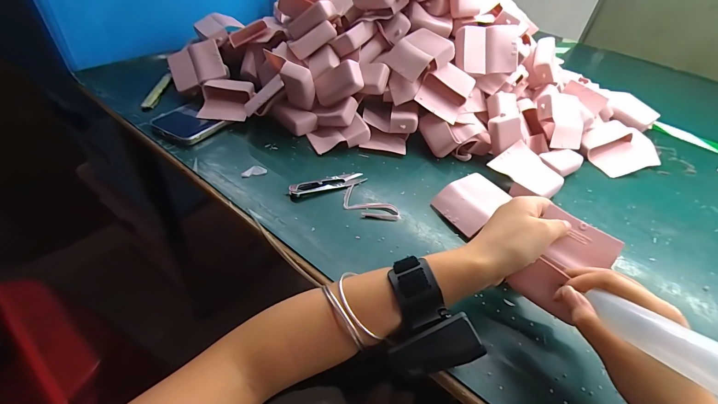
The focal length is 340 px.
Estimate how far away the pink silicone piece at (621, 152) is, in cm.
56.2
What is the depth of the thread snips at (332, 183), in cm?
44.0
